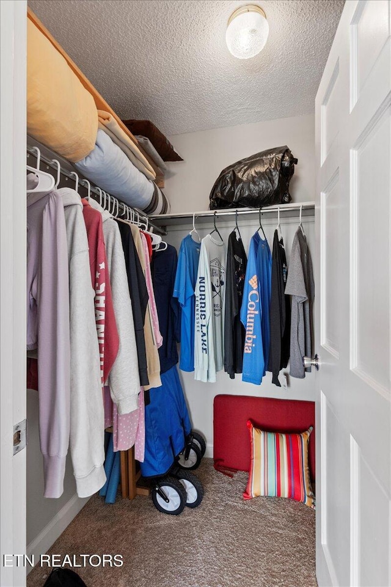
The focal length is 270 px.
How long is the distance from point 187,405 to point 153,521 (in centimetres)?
75

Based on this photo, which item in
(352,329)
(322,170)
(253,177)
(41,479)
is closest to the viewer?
(352,329)

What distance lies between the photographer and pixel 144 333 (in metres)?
1.23

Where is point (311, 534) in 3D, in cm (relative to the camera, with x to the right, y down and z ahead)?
(59, 121, 137)

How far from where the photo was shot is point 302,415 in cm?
180

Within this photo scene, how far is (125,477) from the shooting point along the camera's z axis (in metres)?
1.63

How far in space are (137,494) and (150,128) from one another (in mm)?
2203

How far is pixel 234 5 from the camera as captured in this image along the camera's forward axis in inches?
43.1

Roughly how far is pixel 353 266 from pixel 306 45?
4.04 feet

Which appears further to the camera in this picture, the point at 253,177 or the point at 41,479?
the point at 253,177

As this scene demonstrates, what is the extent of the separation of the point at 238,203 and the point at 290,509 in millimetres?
1793

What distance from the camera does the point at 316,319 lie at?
114 centimetres

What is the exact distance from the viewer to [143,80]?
1481 millimetres

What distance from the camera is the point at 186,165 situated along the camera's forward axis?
206 centimetres

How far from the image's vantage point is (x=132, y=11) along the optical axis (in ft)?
3.62

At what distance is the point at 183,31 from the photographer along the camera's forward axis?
1.19 meters

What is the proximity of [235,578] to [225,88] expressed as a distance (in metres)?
2.44

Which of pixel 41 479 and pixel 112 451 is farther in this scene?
pixel 112 451

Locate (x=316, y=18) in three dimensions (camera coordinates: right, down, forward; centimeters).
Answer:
(52, -117, 116)

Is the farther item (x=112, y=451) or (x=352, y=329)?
(x=112, y=451)

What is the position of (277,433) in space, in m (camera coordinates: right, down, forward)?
(0.53, 0.90, 1.74)

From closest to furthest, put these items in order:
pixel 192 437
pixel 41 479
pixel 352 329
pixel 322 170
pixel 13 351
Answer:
pixel 13 351 < pixel 352 329 < pixel 322 170 < pixel 41 479 < pixel 192 437

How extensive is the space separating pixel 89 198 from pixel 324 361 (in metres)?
1.12
